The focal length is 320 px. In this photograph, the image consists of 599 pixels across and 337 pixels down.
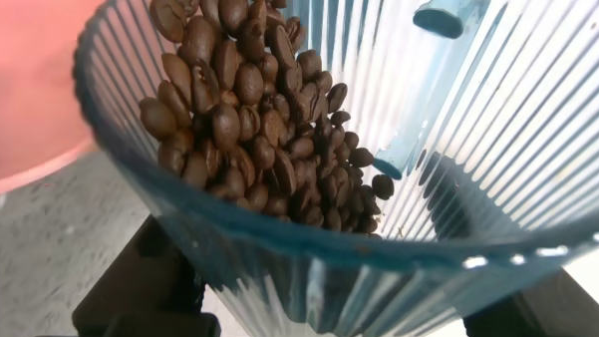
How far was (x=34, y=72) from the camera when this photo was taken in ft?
0.298

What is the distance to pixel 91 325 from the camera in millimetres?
62

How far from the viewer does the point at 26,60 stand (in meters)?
0.092

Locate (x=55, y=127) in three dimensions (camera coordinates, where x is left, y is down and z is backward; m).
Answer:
(0.062, -0.011, -0.081)

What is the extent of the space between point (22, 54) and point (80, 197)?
91 millimetres

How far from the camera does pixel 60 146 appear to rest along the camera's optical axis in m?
0.077

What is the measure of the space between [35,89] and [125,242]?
0.137 metres

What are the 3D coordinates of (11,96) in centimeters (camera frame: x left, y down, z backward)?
(7.8, -1.9, -8.6)

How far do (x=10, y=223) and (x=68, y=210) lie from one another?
0.026 m

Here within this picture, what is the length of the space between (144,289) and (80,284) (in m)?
0.141

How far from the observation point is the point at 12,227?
5.30 inches

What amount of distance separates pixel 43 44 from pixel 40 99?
0.020 meters

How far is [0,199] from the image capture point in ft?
0.422

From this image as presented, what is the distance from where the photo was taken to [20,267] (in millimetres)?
141

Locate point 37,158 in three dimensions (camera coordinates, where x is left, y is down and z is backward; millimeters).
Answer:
(59, -2, -72)

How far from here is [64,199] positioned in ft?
0.510

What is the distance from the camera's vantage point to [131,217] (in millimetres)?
202

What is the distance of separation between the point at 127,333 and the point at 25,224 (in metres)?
0.121
